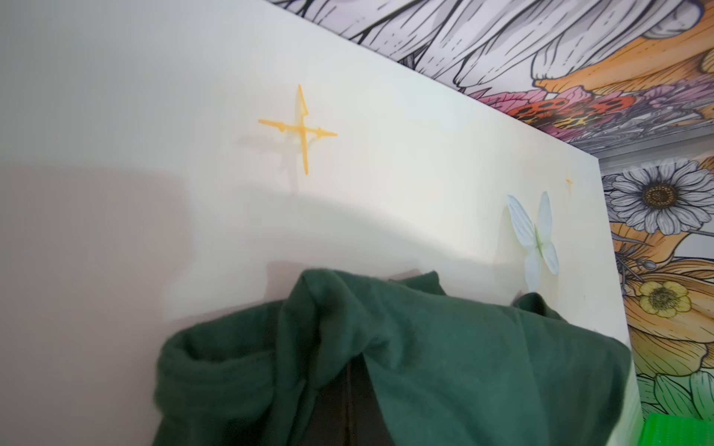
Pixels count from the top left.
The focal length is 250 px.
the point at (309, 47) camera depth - 12.4 centimetres
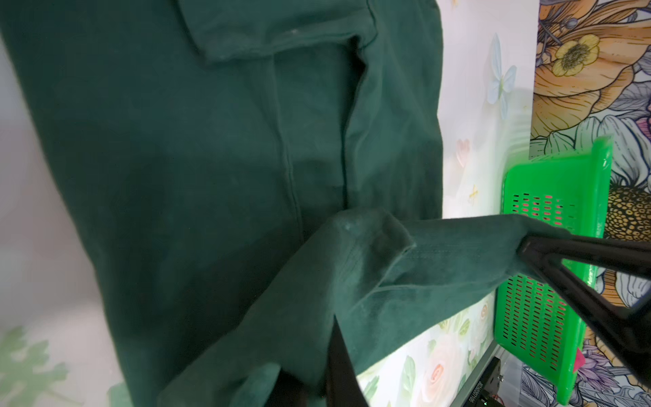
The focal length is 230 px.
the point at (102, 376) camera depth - 9.9 centimetres
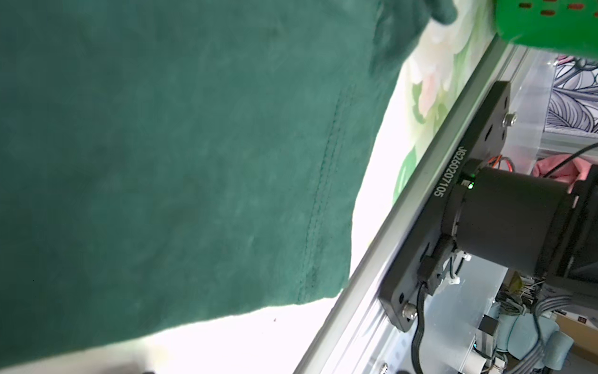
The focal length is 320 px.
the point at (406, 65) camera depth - 15.5 centimetres
